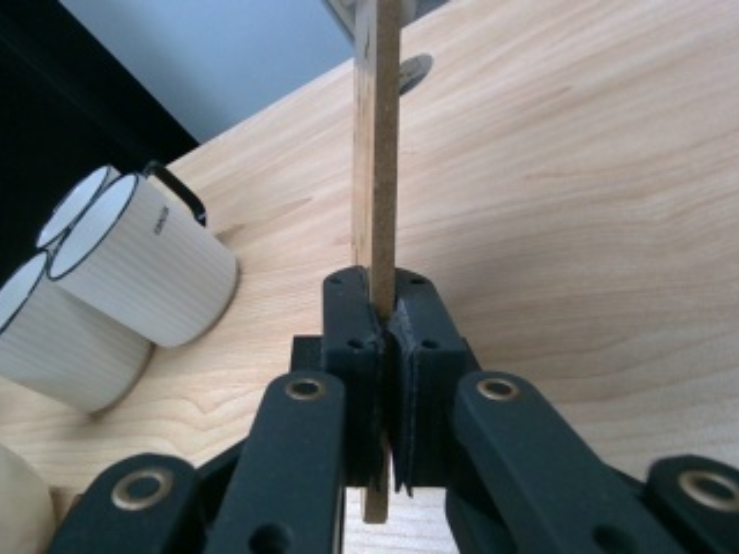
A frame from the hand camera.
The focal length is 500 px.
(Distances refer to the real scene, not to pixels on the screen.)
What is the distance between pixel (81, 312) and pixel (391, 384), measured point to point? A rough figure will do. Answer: It's about 12 inches.
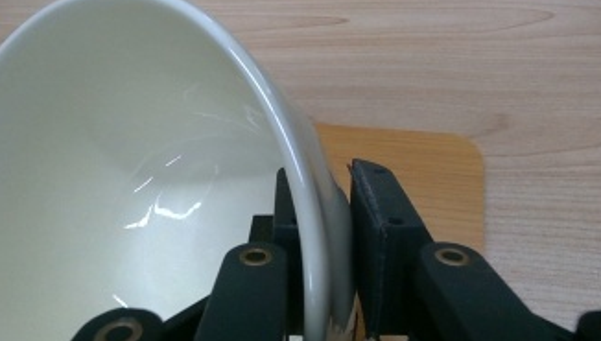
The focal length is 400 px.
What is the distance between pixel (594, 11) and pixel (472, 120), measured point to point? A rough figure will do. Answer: It's about 3 inches.
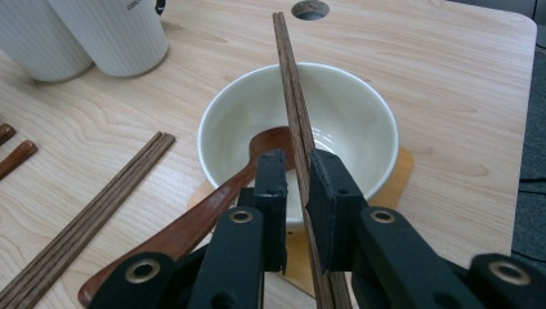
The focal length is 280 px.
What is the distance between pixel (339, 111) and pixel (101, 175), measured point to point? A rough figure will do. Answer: It's about 8 inches.
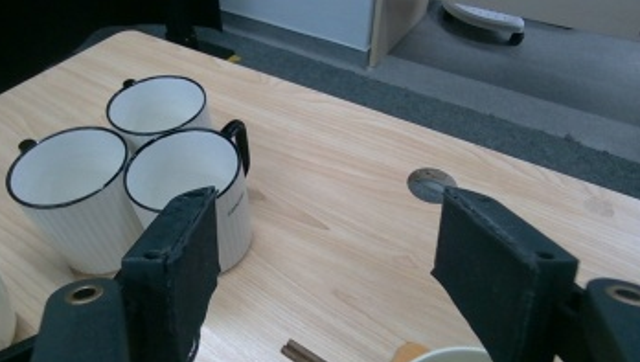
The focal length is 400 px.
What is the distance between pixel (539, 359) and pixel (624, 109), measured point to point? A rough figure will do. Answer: It's about 70 inches.
